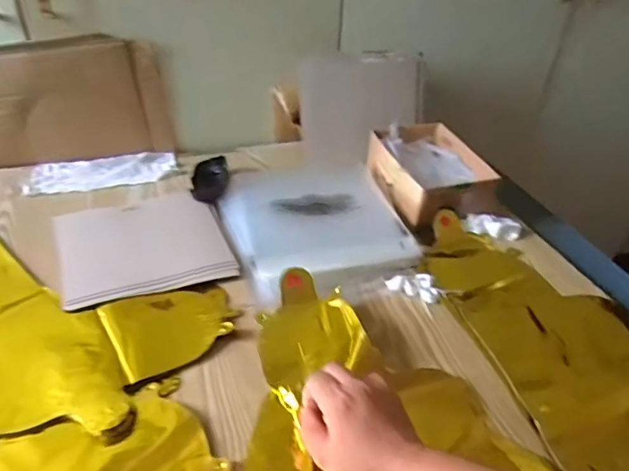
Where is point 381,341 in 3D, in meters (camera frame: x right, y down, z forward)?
(0.073, 0.117, 0.549)

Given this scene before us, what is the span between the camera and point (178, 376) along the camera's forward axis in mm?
491

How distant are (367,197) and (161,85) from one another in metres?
0.369

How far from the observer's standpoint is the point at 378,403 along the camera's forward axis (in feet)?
1.335

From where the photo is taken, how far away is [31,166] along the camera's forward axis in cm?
78.7

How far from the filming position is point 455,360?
52.3 cm

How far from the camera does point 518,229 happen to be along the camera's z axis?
27.64 inches

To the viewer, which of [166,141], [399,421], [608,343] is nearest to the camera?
[399,421]

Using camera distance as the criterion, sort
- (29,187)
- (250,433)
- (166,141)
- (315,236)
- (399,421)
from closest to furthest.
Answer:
(399,421) < (250,433) < (315,236) < (29,187) < (166,141)

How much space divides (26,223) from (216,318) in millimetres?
333

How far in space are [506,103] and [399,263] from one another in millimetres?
851

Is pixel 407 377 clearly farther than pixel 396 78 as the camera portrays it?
No

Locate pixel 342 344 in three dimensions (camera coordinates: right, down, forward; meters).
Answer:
(0.029, 0.112, 0.517)

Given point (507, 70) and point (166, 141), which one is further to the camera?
point (507, 70)

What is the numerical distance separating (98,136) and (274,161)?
0.286 metres

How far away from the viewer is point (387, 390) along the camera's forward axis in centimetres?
42.2

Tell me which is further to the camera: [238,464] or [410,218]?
[410,218]

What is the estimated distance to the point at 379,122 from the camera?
0.823 meters

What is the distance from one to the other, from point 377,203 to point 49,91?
19.90 inches

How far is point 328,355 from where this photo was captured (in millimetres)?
511

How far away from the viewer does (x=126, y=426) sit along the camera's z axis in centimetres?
44.0

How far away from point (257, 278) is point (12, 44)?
486 millimetres

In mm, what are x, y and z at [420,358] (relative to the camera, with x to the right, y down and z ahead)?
(111, 128, 523)
